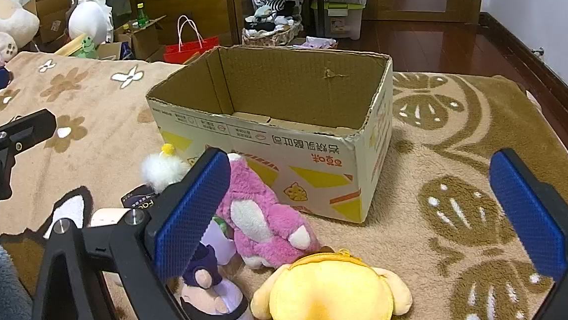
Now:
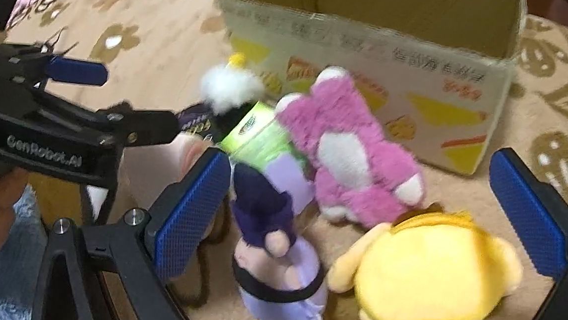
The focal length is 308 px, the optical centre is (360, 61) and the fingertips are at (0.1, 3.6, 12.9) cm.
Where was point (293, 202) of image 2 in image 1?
[215, 252]
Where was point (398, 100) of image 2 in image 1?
[286, 172]
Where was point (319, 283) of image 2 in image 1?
[243, 310]
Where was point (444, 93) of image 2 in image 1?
[316, 164]
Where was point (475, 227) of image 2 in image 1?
[356, 261]
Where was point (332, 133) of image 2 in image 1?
[237, 201]
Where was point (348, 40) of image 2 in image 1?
[241, 131]
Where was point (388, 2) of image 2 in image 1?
[285, 87]
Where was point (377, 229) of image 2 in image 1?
[280, 268]
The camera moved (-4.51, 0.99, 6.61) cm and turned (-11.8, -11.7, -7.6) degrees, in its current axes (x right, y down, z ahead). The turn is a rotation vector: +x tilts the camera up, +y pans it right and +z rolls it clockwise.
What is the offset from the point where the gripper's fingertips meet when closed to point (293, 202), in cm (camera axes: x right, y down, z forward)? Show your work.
Same point in image 1: (215, 252)
Lens distortion: too large to triangulate
Depth by eye ~ 15.2 cm
Right of the camera ~ -3.7 cm
Down from the camera ~ 7.6 cm
From the fingertips = (right, down, depth) - fingertips = (-3.7, 7.6, 15.2) - (0.1, 3.6, 12.9) = (-3.8, 4.0, 2.3) cm
Between the fingers? no
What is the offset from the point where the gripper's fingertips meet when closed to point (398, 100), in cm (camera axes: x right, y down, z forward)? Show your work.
Same point in image 1: (286, 172)
Lens distortion: too large to triangulate
Depth by eye ~ 20.4 cm
Right of the camera = (x - centre x) * depth / focal length = (398 - 360) * 20.4 / 308 = 2.5 cm
Down from the camera = (y - centre y) * depth / focal length = (100 - 61) * 20.4 / 308 = 2.6 cm
From the fingertips = (right, down, depth) - fingertips = (2.5, 2.6, 20.4) - (0.1, 3.6, 12.9) = (2.4, -1.0, 7.5) cm
Between the fingers? no
